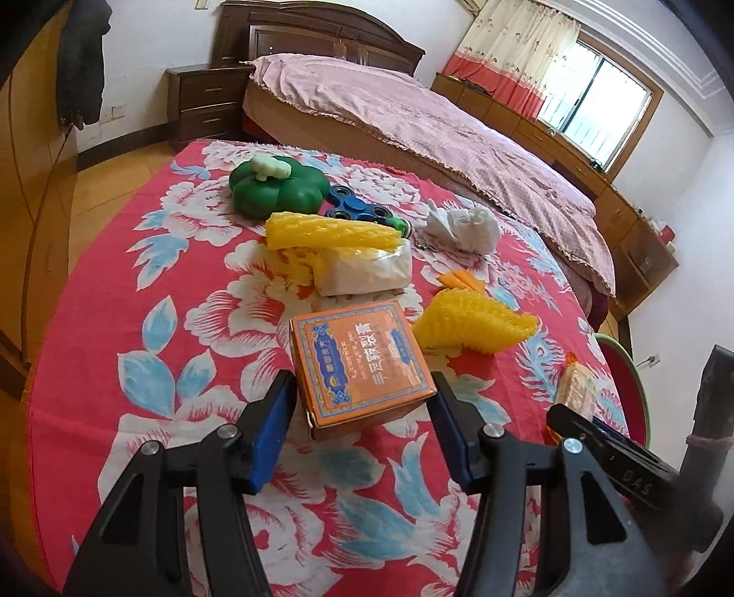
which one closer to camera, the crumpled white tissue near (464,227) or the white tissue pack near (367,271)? the white tissue pack
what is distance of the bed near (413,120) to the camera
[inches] 35.3 inches
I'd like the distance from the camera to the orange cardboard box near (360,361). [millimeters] 106 millimeters
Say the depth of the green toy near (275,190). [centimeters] 21.1 centimeters
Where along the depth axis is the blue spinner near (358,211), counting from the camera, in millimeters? 259 millimeters
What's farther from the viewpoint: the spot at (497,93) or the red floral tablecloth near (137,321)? the spot at (497,93)
